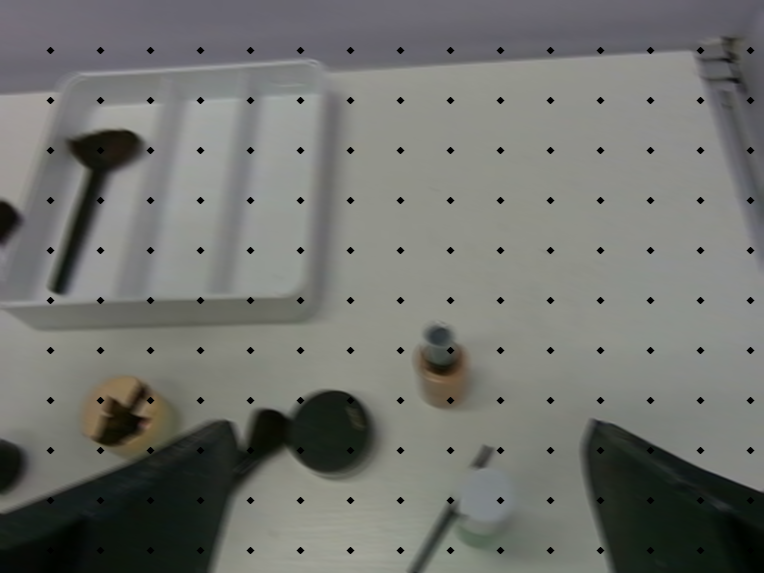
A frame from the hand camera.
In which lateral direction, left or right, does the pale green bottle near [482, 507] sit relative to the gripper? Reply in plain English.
right
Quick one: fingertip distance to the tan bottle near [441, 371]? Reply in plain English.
Around 25.6 cm to the tan bottle near [441, 371].
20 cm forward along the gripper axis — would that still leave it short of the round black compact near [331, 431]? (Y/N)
N
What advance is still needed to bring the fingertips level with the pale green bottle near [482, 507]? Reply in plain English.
Roughly 5.9 cm.
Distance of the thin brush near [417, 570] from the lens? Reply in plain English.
Maybe 40.5 cm.
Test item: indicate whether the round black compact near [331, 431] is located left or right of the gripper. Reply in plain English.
Looks like left.
